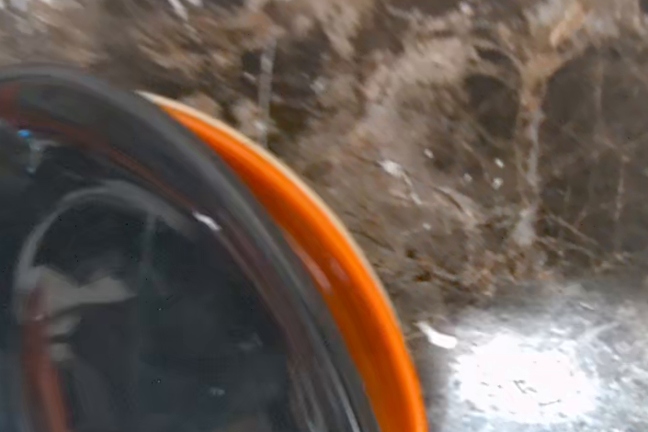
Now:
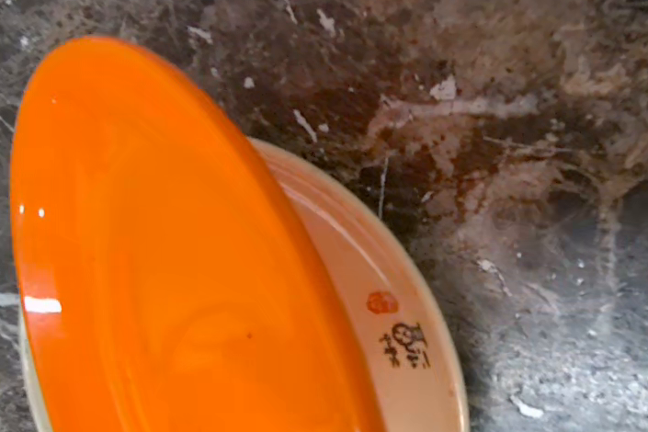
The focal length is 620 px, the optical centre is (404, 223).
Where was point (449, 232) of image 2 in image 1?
[346, 127]
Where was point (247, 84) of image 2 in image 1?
out of view
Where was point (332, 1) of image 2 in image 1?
out of view
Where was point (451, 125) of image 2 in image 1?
out of view
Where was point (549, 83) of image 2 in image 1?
out of view
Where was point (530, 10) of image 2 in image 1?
out of view
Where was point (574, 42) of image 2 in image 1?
out of view
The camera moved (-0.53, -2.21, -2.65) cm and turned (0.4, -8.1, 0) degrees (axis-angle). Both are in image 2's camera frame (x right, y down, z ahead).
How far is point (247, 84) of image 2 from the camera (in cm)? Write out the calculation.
Match in image 1: out of view, so can't triangulate
Depth ≈ 18.0 cm
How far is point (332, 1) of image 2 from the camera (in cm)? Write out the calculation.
Match in image 1: out of view, so can't triangulate
Depth ≈ 16.7 cm
